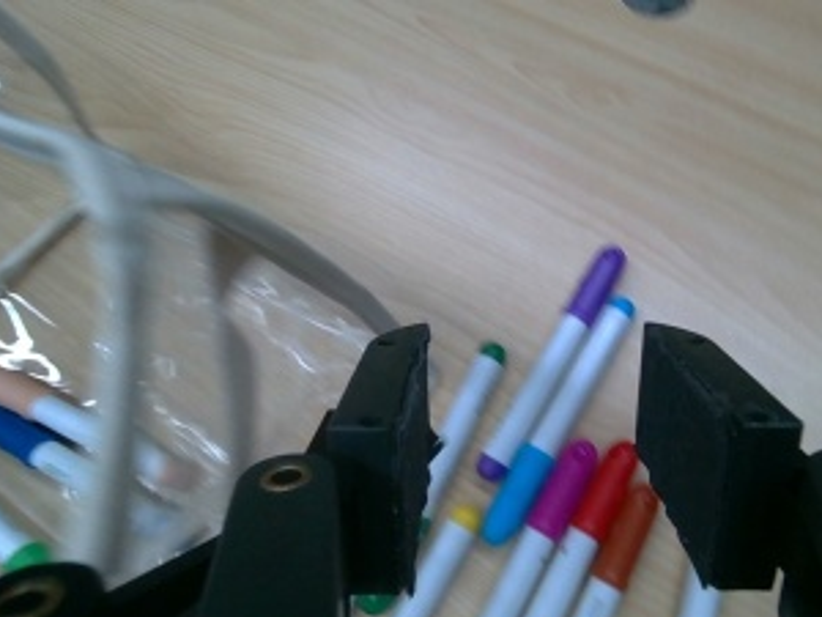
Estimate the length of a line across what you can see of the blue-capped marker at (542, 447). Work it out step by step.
Physical span ~ 13.3 cm
Edge pixels: (491, 541), (624, 298)
Apparent span = sqrt((624 - 491)**2 + (541 - 298)**2) = 277 px
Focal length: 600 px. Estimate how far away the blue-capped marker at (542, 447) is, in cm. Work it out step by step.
Depth = focal length * physical span / apparent span = 600 * 13.3 / 277 = 28.8 cm
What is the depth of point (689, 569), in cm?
26.7
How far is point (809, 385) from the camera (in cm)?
29.3
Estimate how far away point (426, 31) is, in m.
0.388
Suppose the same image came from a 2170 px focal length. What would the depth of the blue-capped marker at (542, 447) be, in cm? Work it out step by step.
Depth = focal length * physical span / apparent span = 2170 * 13.3 / 277 = 104.2 cm
